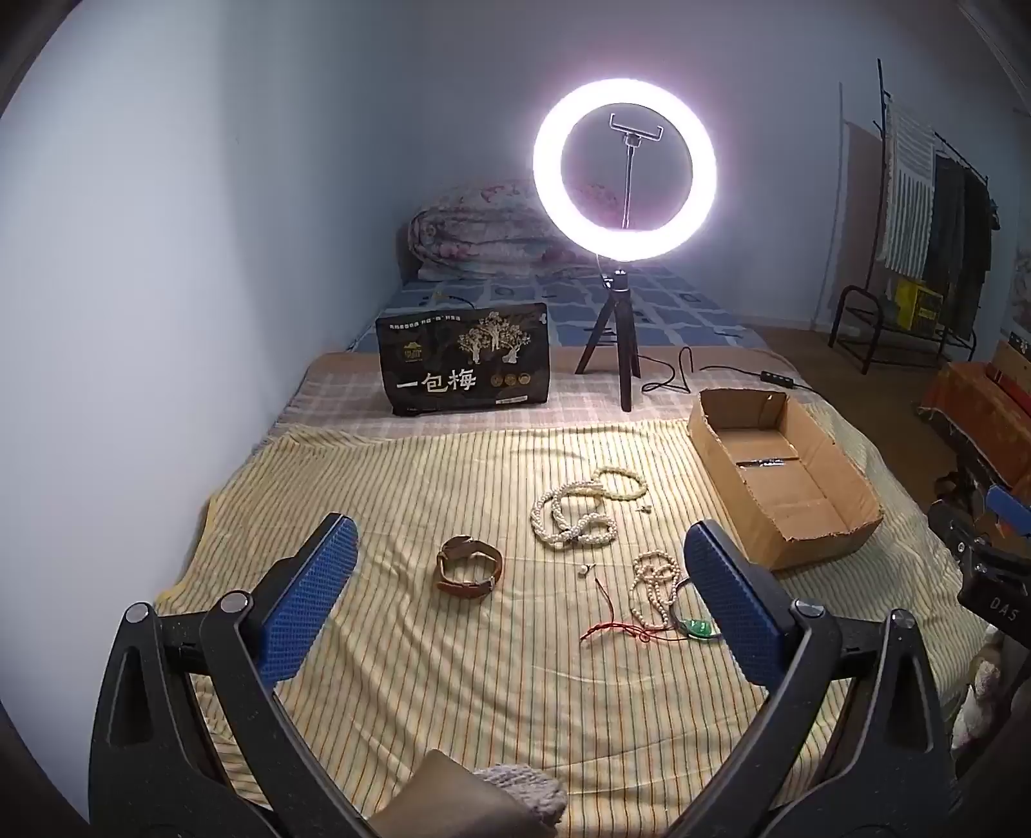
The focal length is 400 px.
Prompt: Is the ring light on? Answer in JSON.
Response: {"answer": "yes"}

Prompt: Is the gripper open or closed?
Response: The gripper is open.

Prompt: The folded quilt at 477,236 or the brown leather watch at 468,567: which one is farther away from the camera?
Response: The folded quilt

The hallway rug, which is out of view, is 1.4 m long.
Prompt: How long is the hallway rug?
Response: The hallway rug is 1.4 m long.

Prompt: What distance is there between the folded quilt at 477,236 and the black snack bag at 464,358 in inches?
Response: 32 inches

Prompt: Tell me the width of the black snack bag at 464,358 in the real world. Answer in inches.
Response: 6 inches

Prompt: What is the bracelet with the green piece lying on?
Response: It is lying on a yellowish striped cloth.

